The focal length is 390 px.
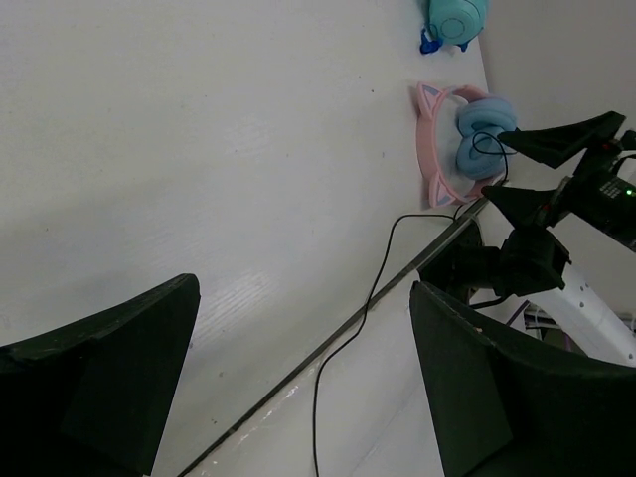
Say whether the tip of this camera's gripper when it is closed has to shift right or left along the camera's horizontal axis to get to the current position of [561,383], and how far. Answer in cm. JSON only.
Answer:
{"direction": "right", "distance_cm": 4.2}

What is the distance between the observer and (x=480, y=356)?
0.085 metres

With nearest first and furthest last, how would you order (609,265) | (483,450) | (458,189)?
(483,450) → (458,189) → (609,265)

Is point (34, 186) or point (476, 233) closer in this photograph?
point (34, 186)

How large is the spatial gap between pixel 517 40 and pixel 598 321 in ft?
1.642

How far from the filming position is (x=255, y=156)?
0.351m

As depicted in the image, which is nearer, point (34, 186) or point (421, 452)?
point (34, 186)

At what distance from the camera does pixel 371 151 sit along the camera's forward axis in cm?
47.2

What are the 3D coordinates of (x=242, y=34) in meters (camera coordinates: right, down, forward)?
(-0.067, -0.185, 0.345)

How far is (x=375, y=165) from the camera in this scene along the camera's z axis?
477mm

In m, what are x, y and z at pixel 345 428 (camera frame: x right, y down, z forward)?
(0.029, 0.201, 0.419)

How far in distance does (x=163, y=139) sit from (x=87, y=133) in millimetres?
51

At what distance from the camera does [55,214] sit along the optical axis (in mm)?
241

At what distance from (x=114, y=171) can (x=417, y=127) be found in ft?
1.350

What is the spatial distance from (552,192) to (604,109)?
29.7cm

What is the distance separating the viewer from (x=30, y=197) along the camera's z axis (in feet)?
0.761

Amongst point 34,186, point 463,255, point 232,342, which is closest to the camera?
point 34,186

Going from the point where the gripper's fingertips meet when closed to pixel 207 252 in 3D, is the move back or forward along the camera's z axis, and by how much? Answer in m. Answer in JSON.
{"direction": "forward", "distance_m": 0.165}

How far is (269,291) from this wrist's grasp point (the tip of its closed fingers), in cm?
21.4

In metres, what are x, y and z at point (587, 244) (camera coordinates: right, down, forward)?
(0.521, 0.005, 0.746)

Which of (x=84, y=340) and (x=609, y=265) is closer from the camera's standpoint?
(x=84, y=340)

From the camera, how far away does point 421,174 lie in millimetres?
555

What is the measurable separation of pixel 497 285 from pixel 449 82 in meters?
0.332

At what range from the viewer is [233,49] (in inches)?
13.26

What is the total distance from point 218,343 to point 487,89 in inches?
27.28

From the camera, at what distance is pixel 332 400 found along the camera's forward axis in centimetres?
40.6

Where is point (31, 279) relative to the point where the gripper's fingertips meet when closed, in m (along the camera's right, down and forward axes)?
(-0.166, 0.006, 0.082)
